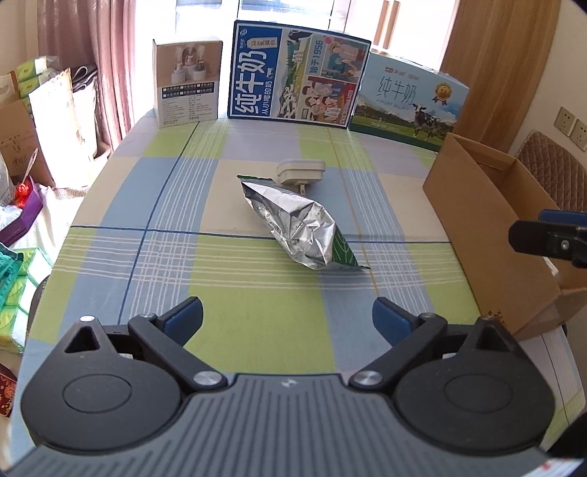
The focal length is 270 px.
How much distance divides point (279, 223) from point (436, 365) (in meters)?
0.283

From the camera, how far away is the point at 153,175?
394 millimetres

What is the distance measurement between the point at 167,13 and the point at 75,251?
1.591 metres

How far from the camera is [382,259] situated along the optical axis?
1.145 ft

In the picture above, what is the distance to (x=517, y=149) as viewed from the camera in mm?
755

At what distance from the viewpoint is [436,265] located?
0.355 meters

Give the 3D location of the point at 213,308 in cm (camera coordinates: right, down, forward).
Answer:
(-7.7, 7.7, 26.8)

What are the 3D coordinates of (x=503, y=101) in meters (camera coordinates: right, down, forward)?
(0.751, -0.461, 0.651)

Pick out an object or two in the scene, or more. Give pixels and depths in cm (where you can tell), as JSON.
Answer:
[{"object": "milk case", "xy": [407, 101], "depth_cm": 53.9}, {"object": "blue milk carton panel", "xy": [297, 90], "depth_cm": 52.7}, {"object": "open cardboard box", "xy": [488, 220], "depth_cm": 30.2}, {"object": "beige plug adapter", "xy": [301, 173], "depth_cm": 37.6}, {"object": "padded chair", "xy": [554, 173]}]

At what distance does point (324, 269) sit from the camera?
0.324 meters

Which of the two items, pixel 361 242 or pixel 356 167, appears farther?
pixel 356 167

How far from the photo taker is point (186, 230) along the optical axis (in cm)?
33.2

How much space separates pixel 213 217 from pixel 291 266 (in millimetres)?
124

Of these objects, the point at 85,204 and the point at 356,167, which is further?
the point at 356,167

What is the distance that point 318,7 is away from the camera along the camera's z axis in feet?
4.255

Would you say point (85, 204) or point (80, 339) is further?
point (85, 204)

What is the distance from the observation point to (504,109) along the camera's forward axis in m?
0.675

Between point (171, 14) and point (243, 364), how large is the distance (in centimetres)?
180.0
